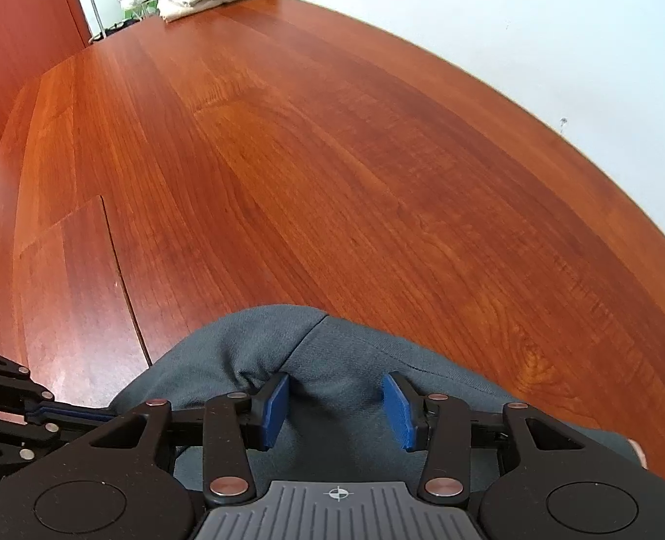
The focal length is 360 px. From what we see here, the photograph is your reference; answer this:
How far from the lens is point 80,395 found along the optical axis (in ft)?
0.69

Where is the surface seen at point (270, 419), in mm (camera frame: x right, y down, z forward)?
(-17, 40, 91)

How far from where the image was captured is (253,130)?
361 millimetres

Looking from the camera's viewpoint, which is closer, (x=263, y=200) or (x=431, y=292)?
(x=431, y=292)

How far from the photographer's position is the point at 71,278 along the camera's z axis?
27.0 centimetres

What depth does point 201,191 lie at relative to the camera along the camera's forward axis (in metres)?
0.32

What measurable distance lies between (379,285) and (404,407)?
159 millimetres

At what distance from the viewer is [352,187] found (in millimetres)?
303

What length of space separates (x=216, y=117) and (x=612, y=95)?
442mm

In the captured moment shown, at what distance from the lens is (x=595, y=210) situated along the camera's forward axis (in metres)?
0.28

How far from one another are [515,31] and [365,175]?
0.907 ft

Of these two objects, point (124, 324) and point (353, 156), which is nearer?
point (124, 324)

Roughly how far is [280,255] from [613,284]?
27.8 centimetres

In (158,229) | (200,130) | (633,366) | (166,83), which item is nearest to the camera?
(633,366)

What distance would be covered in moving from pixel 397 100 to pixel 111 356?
0.38m

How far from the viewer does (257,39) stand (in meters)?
0.52

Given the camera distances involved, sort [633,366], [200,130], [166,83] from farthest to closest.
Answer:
[166,83] > [200,130] > [633,366]

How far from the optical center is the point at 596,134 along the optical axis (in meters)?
0.30

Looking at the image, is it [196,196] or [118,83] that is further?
[118,83]

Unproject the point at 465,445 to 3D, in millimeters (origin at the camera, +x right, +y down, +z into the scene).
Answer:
(28, 37, 66)

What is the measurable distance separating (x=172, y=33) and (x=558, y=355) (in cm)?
87.6

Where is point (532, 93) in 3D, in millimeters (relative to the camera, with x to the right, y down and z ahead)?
(240, -220, 354)

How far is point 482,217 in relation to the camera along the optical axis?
27.9cm
